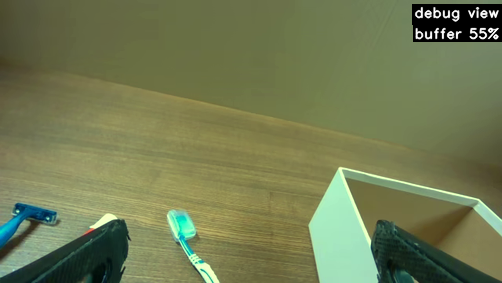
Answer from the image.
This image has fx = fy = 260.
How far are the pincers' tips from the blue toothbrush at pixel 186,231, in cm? 20.8 centimeters
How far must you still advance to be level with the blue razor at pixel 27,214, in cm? 12.0 centimeters
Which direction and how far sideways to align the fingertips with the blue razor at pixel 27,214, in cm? 22.0 centimeters to the left
